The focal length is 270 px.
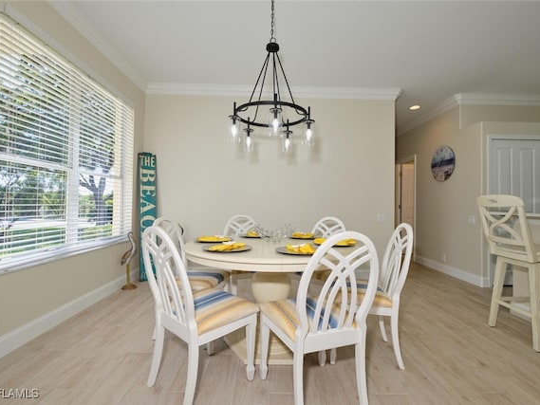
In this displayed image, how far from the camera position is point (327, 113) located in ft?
12.6

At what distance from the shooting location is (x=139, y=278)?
3613 mm

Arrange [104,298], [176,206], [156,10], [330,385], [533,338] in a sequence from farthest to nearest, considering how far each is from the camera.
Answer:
[176,206], [104,298], [156,10], [533,338], [330,385]

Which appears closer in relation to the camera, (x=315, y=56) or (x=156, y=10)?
(x=156, y=10)

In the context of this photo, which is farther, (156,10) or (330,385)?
(156,10)

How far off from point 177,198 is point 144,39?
1.93 metres

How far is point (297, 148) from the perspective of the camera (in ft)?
12.6

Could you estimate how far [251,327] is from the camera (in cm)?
157

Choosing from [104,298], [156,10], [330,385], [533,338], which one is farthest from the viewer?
[104,298]

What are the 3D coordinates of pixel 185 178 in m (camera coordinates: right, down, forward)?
(-1.20, -0.34, 3.82)

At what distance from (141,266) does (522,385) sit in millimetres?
3767

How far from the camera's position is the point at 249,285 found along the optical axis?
356 centimetres

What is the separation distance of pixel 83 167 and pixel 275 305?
7.82 feet

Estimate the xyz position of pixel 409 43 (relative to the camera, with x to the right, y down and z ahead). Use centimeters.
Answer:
(145, -165, 271)

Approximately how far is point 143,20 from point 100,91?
0.92 m

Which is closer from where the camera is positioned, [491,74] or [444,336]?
[444,336]

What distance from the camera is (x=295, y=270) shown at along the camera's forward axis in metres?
1.45

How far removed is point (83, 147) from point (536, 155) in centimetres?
549

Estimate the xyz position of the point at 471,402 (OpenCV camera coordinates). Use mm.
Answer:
(1101, 1093, 1422)

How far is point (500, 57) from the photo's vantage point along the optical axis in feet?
9.56

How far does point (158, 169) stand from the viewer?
12.5ft

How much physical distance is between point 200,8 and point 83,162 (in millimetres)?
1818

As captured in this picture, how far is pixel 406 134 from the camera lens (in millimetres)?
5360
